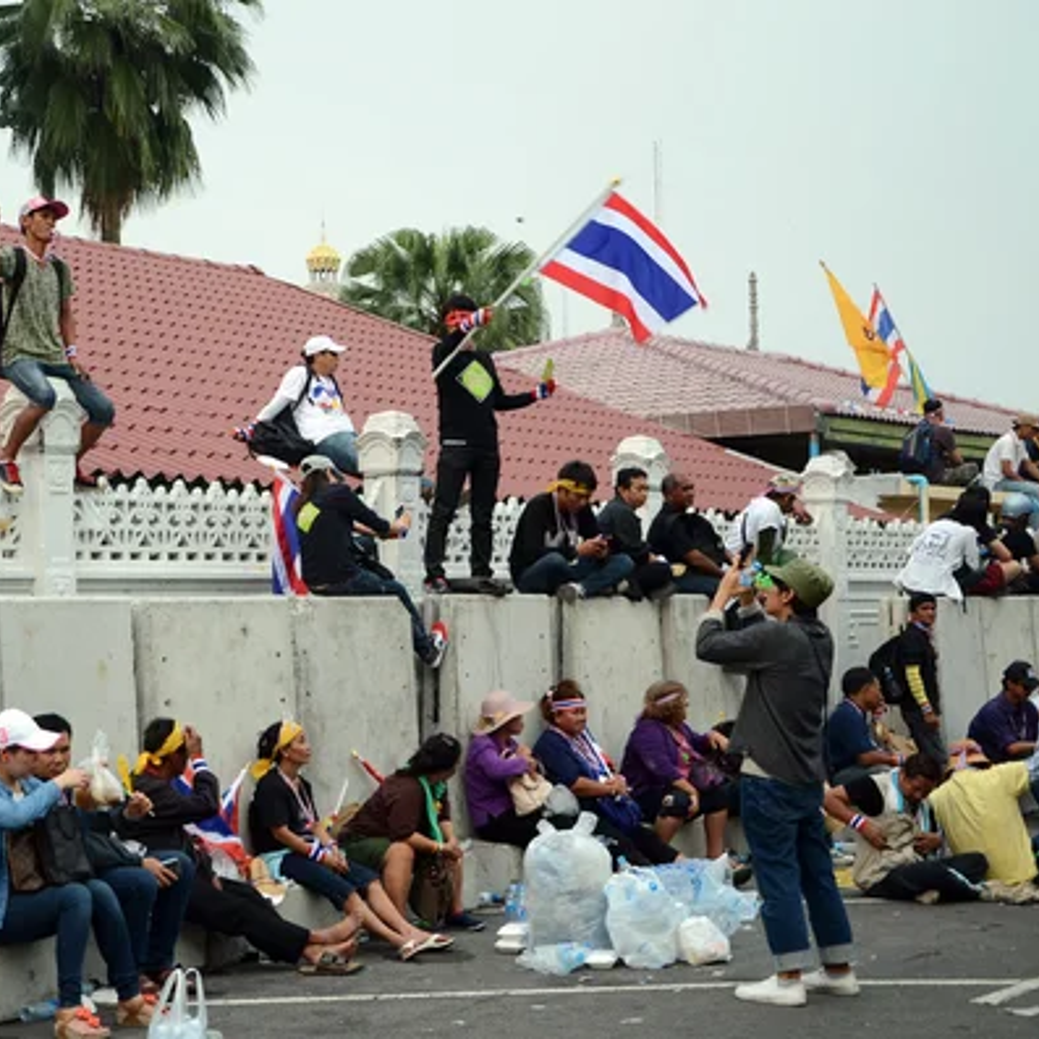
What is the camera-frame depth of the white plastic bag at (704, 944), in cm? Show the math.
Opposite edges: (676, 943), (730, 943)
True size across the line of sight ≈ 28.4 cm
Apparent size = 730 − 676 = 54 px
Focal length ≈ 2000 px
Depth = focal length × true size / apparent size = 2000 × 28.4 / 54 = 1051.9 cm
